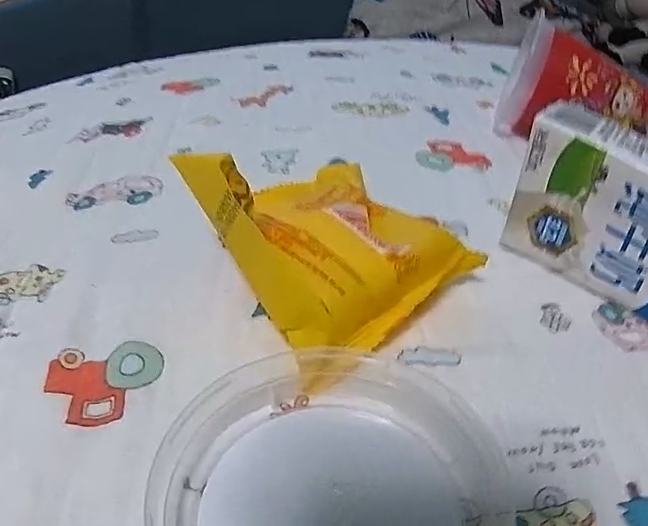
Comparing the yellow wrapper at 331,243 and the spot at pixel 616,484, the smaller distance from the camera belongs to the spot at pixel 616,484.
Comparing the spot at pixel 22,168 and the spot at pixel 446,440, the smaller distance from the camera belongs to the spot at pixel 446,440.
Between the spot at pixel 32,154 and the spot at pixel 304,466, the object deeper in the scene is the spot at pixel 32,154.
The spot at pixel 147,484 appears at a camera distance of 13.6 cm.
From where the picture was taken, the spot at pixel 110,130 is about 33.0 cm away.
